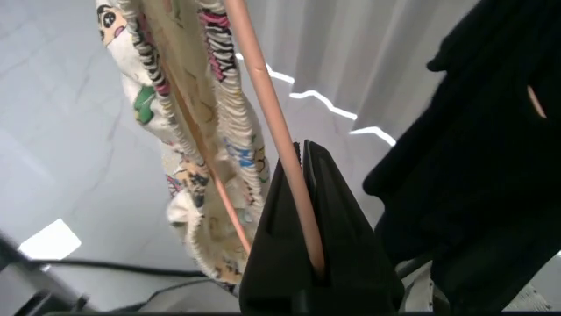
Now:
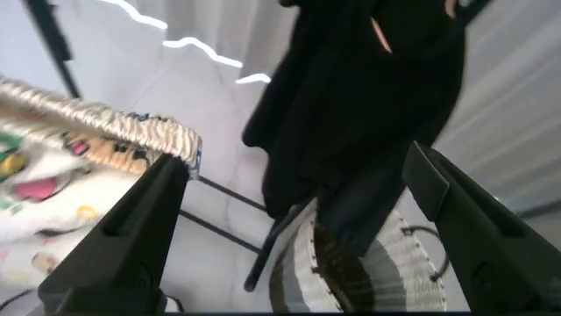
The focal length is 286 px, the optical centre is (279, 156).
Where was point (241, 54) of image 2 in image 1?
[357, 107]
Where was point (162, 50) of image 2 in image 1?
[288, 100]
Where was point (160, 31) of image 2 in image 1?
[289, 84]
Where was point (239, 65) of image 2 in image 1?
[354, 117]
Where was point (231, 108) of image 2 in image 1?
[344, 156]
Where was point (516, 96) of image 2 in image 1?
out of view
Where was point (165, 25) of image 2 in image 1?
[292, 80]
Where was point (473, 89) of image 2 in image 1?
out of view
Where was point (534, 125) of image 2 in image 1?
out of view
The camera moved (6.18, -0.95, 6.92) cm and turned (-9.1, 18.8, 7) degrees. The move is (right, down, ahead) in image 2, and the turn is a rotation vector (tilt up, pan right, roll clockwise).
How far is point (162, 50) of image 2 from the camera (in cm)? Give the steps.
In image 1: (288, 100)
Lens distortion: small
Without the rotation = (288, 100) rotated by (9.1, -18.8, -7) degrees = (179, 52)
Disparity in x = 179 - 162 = 17 px
Pixels from centre = 179 - 279 = -100 px
Depth = (focal length × move right - pixels from centre × move ahead) / disparity = (286 × 6.18 - (-100) × 6.92) / 17 = (1767.48 - (-692)) / 17 = 2459.48 / 17 = 144.7 cm
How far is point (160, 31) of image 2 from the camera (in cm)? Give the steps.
In image 1: (289, 84)
Lens distortion: small
Without the rotation = (289, 84) rotated by (9.1, -18.8, -7) degrees = (177, 33)
Disparity in x = 177 - 160 = 17 px
Pixels from centre = 177 - 279 = -102 px
Depth = (focal length × move right - pixels from centre × move ahead) / disparity = (286 × 6.18 - (-102) × 6.92) / 17 = (1767.48 - (-705.84)) / 17 = 2473.32 / 17 = 145.5 cm
